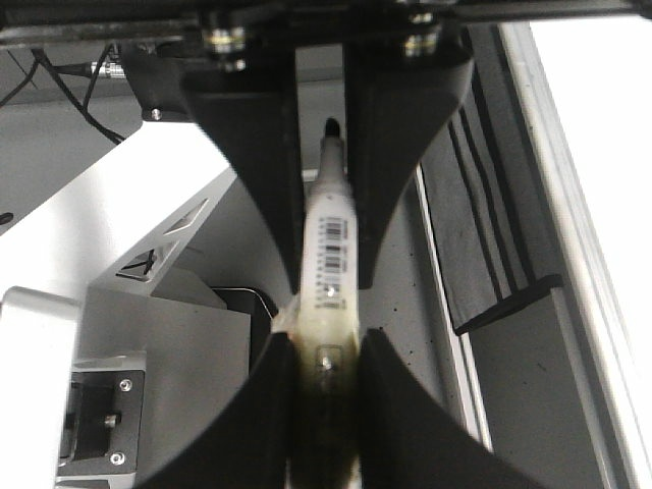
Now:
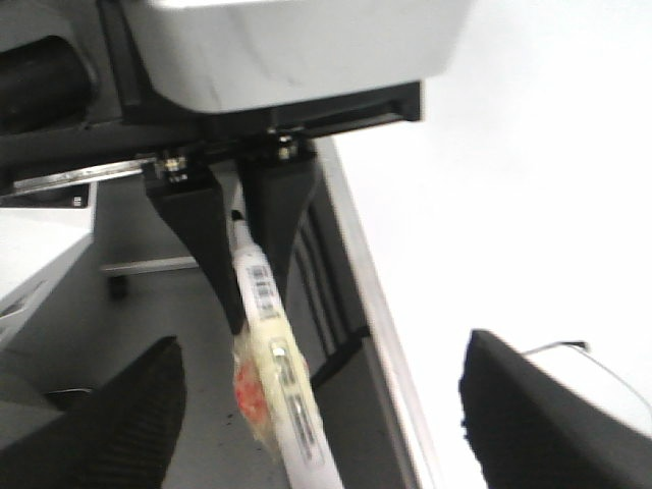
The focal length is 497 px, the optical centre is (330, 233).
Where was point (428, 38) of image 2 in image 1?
out of view
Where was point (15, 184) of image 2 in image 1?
moved
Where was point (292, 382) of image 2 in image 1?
moved
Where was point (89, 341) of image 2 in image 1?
[252, 245]
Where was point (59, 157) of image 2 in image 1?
moved
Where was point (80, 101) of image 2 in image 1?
moved
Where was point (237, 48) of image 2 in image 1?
out of view
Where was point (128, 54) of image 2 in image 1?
out of view
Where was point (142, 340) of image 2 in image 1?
hidden
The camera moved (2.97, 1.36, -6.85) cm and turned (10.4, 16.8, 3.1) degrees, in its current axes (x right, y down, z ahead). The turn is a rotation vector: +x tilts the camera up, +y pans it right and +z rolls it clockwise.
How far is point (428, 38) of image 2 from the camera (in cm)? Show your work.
Same point in image 1: out of view, so can't triangulate
Estimated depth ≈ 10.1 cm
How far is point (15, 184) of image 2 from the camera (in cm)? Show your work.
Same point in image 1: it moved, so can't triangulate
Estimated depth ≈ 15.9 cm
